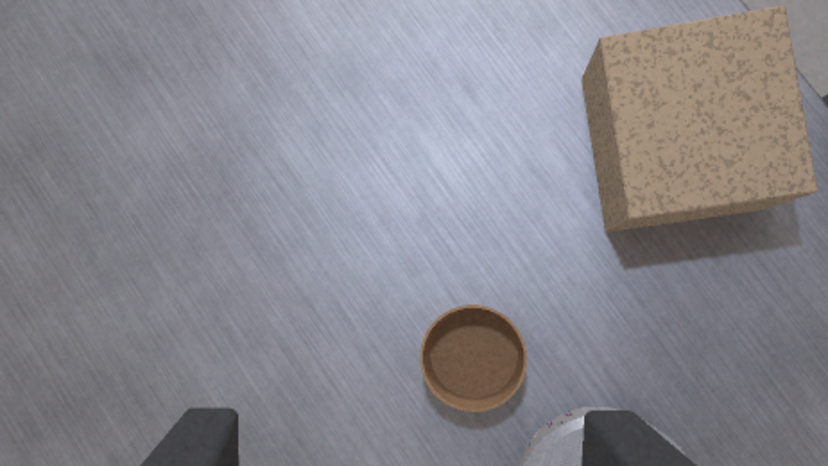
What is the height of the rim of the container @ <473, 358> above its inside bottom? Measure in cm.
2.9 cm

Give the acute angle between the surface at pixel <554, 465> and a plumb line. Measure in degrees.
90 degrees

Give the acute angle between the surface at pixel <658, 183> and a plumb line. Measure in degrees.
90 degrees

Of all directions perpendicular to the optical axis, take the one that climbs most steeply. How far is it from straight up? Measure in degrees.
83 degrees

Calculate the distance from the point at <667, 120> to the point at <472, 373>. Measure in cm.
15.6 cm

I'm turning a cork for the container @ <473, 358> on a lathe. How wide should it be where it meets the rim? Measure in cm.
4.8 cm

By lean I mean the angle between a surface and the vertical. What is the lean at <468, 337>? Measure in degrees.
90 degrees

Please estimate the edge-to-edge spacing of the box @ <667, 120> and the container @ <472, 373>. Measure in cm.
6.6 cm

